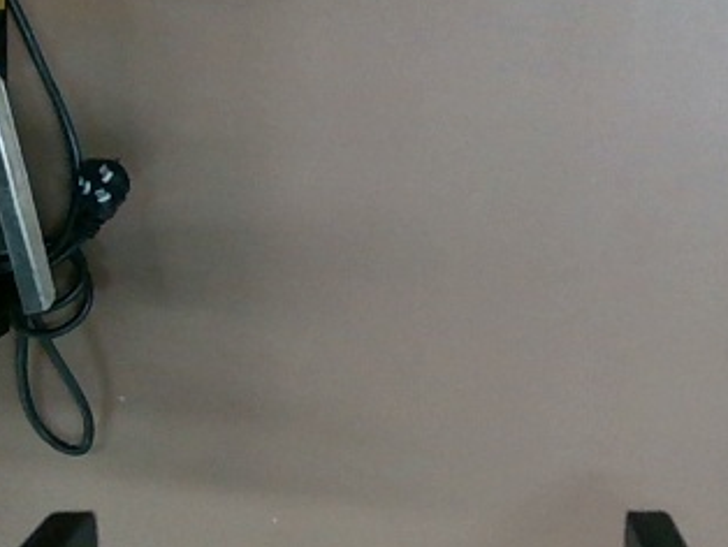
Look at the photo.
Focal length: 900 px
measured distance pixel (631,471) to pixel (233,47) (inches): 16.2
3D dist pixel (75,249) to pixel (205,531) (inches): 9.4
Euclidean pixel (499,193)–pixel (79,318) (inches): 12.3
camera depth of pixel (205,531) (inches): 28.0
